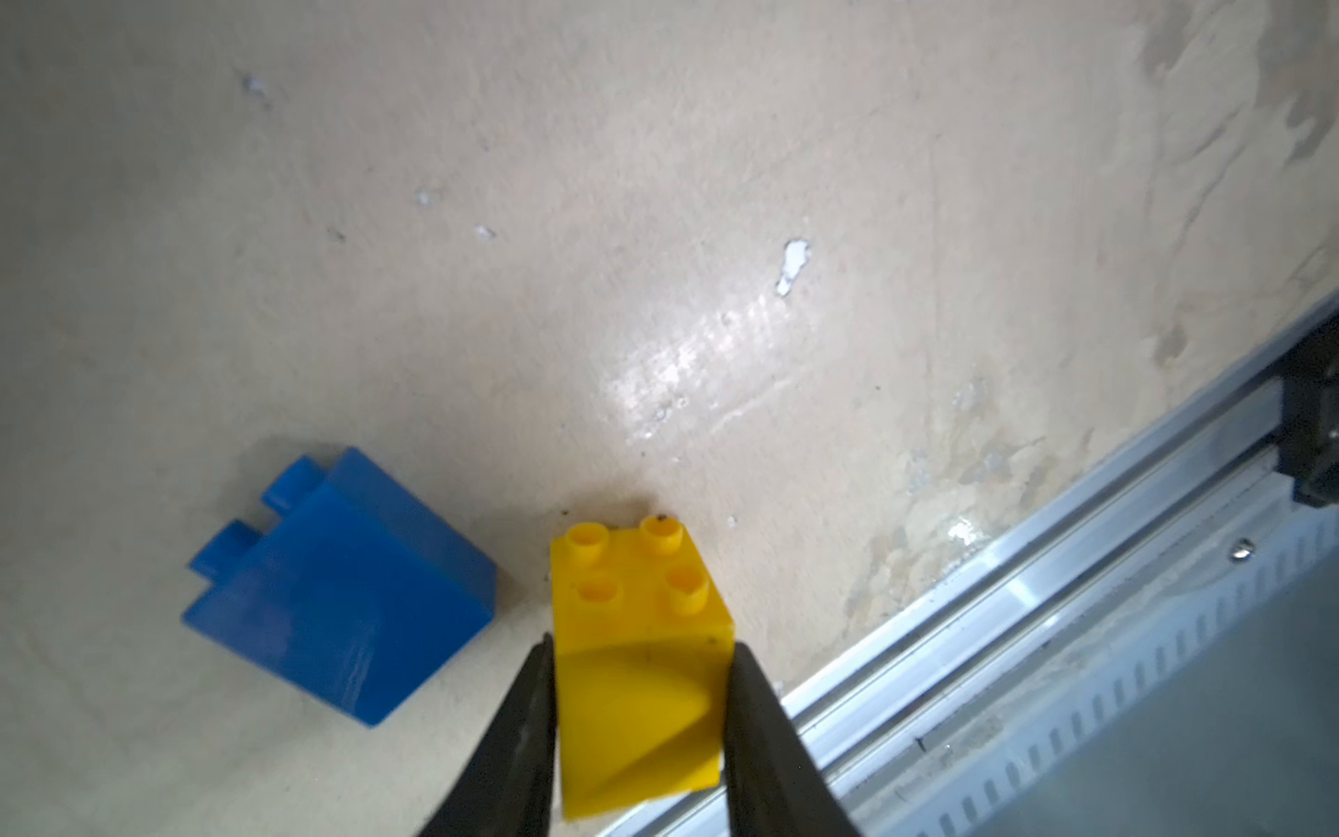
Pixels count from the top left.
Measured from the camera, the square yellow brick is 83mm away.
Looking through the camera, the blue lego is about 81mm away.
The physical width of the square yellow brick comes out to 31mm.
